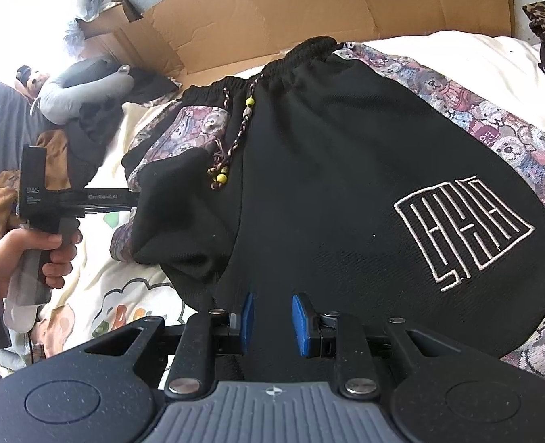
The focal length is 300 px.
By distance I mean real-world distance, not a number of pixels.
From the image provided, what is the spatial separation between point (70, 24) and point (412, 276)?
947mm

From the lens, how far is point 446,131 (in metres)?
0.24

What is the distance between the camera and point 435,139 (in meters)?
0.24

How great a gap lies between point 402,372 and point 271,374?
151mm

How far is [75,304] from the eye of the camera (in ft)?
1.22

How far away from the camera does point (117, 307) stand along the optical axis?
31.9cm

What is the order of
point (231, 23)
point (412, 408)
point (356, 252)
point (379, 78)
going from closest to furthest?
point (412, 408)
point (356, 252)
point (379, 78)
point (231, 23)

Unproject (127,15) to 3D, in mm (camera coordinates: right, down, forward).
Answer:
(-373, -531, 578)

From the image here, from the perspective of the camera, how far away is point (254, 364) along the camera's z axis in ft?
0.67

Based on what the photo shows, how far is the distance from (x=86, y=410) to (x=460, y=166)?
27.4 cm

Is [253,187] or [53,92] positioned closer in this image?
[253,187]

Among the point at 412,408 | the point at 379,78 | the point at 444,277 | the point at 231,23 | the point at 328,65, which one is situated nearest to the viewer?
the point at 412,408

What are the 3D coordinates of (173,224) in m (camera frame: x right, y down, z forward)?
(-0.112, 0.003, 0.332)

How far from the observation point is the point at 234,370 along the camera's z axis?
0.670 feet

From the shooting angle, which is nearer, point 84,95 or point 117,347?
point 117,347

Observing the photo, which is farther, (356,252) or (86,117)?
(86,117)

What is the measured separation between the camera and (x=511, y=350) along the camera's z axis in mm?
125

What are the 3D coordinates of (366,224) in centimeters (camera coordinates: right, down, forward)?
(7.3, 0.2, 22.6)

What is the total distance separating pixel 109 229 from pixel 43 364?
16.62 inches

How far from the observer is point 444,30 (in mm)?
350

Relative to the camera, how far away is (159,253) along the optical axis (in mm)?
312

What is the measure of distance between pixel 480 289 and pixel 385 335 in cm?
12.7

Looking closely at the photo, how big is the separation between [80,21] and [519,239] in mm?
996
